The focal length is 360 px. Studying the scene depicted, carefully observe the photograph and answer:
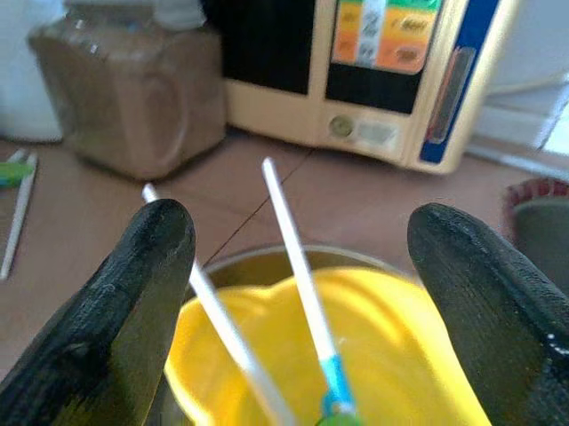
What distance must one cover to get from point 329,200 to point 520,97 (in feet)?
0.873

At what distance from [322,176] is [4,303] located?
0.801ft

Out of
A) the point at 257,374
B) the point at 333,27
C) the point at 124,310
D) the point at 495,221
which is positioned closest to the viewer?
the point at 124,310

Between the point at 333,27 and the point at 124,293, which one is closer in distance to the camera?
the point at 124,293

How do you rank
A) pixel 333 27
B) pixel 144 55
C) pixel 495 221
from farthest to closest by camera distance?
pixel 495 221 → pixel 333 27 → pixel 144 55

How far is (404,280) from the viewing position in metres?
0.155

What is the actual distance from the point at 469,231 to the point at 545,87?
398 millimetres

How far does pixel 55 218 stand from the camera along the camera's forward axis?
25.8cm

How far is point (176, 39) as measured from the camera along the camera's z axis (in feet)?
0.802

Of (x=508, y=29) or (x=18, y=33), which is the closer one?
(x=508, y=29)

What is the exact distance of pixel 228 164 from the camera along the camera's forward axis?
12.93 inches

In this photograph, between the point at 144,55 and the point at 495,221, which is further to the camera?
the point at 495,221

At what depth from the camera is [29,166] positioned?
29.8 cm

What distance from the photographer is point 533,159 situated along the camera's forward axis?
1.265ft

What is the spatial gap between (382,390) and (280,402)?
5.4 centimetres

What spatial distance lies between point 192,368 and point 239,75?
261 mm

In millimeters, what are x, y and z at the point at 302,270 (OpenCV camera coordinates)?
(7, 24, 155)

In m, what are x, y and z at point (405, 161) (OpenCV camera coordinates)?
(0.102, -0.046, 0.303)

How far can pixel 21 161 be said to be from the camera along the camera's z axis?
303 mm

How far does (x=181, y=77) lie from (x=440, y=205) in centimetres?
22.7

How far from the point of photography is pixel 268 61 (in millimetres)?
298

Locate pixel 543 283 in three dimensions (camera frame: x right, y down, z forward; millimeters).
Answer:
(47, 12, 64)

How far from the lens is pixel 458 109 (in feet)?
0.878
